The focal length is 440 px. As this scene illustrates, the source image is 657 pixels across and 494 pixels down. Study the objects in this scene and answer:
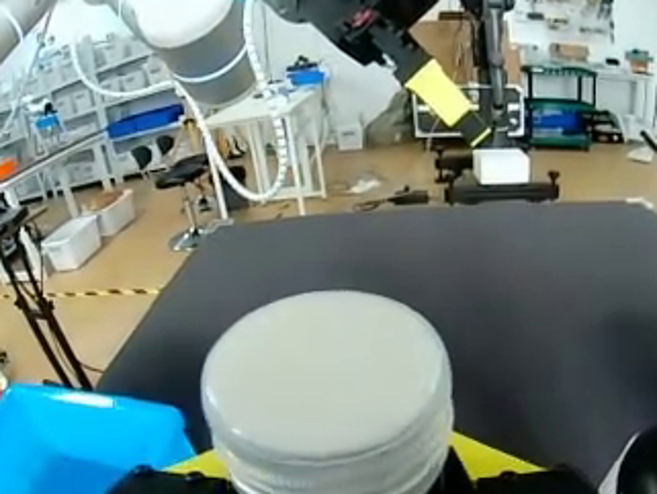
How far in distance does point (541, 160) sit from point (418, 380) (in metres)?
3.620

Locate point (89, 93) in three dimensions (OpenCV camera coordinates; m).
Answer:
(-2.691, -1.749, 4.095)

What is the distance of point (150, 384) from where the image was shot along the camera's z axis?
35.6cm

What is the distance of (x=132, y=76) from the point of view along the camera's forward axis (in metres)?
3.925

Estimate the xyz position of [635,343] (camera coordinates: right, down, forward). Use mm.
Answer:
(266, 80, 302)

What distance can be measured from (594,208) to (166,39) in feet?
1.938

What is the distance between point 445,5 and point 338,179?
2.156 m

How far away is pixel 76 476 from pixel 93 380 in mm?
1552

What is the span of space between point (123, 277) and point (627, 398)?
2.505 meters

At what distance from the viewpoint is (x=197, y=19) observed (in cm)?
36.4

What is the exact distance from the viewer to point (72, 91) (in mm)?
4097

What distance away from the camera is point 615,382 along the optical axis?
271 millimetres

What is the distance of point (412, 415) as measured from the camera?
0.064 metres

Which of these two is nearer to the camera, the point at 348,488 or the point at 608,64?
the point at 348,488

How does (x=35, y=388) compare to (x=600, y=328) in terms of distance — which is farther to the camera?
(x=600, y=328)

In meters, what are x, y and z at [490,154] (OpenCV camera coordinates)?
(0.919, -0.548, 2.345)

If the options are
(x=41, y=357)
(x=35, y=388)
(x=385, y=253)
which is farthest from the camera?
(x=41, y=357)

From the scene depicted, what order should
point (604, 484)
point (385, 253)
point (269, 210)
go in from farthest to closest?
point (269, 210), point (385, 253), point (604, 484)

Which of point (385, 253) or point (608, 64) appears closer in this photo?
point (385, 253)

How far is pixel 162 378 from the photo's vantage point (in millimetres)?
362

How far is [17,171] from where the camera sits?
239.4 cm

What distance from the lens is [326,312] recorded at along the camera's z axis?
0.085 metres

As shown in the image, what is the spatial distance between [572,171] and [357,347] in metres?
3.426
